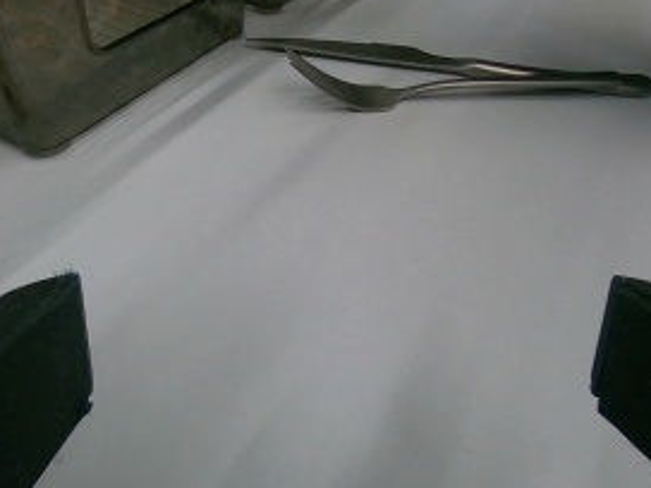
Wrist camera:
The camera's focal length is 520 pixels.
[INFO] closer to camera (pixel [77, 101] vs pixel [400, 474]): Pixel [400, 474].
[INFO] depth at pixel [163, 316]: 16.4 centimeters.
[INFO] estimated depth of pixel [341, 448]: 14.3 centimeters.
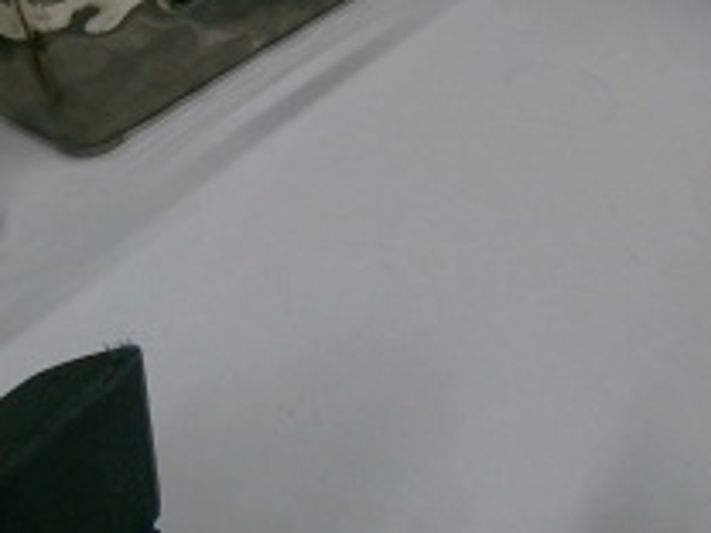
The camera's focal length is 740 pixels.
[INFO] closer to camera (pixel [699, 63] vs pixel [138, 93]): Pixel [138, 93].
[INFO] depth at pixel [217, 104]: 24.9 centimeters.
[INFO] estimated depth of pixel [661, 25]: 29.8 centimeters.
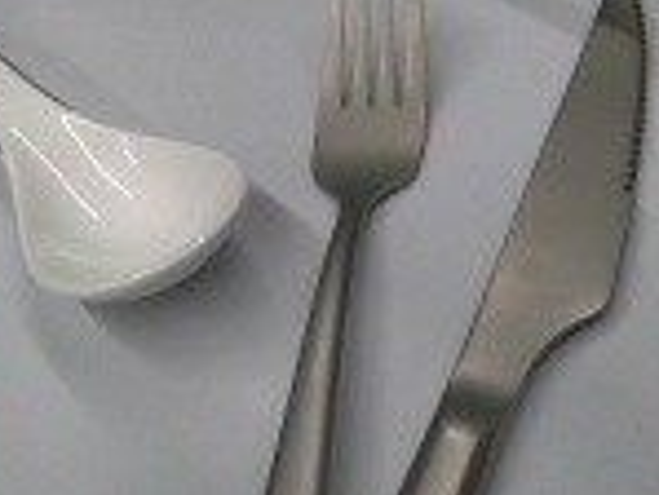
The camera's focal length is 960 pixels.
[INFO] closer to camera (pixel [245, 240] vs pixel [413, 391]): Pixel [413, 391].
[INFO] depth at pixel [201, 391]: 17.1 centimeters.
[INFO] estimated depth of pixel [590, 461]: 15.0 centimeters.
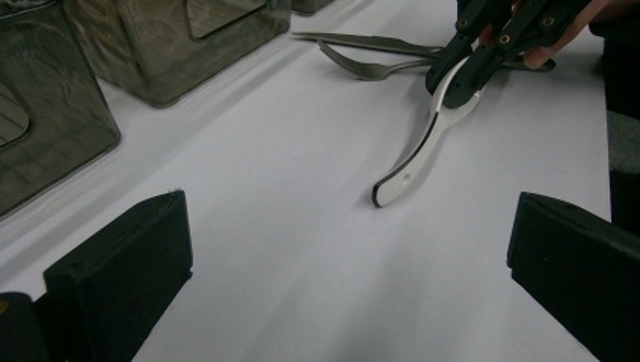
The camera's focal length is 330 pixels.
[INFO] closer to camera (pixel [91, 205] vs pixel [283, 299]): Pixel [283, 299].
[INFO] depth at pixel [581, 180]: 20.1 centimeters.
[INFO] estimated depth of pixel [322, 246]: 15.7 centimeters.
